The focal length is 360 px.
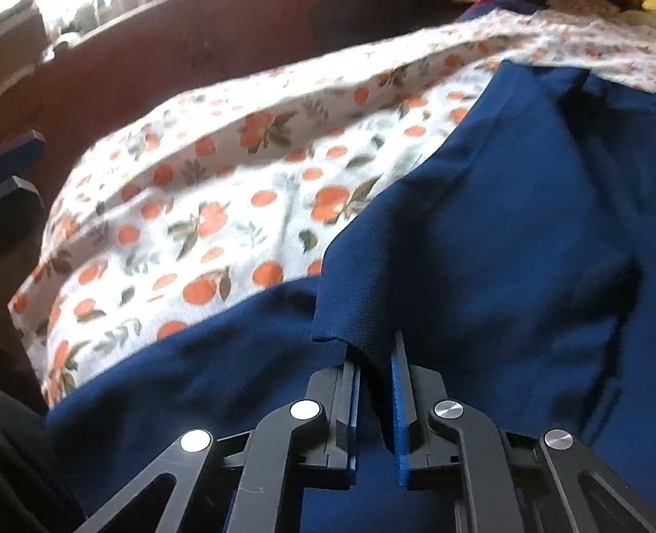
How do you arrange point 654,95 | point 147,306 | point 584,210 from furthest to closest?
point 654,95 > point 147,306 > point 584,210

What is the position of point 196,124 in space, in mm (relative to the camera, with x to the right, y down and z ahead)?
(-184, -188, 431)

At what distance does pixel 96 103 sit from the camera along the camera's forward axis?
0.73m

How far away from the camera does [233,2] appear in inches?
31.74

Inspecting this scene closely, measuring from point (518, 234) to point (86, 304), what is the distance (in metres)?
0.29

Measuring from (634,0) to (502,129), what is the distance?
1516mm

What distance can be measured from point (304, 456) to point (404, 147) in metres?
0.27

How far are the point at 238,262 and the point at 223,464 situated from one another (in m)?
0.16

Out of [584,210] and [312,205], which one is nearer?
[584,210]

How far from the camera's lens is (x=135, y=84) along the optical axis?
77.3 centimetres

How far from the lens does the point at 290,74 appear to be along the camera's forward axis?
53.3 centimetres

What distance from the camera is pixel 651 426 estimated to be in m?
0.09

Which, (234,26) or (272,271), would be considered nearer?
(272,271)

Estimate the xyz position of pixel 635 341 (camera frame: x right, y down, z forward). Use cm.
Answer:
(14.3, 3.9, 11.7)

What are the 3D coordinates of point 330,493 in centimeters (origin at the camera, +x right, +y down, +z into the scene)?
(-0.2, 8.5, 11.3)

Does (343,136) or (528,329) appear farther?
(343,136)

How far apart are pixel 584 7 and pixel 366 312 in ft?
4.75

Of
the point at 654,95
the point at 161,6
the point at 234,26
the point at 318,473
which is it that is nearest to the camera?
the point at 318,473

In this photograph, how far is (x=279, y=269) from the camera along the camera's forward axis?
0.21 metres

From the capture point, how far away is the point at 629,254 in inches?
5.65

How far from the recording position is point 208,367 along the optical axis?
0.490 feet

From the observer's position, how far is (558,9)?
78.4 centimetres

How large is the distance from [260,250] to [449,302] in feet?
0.40
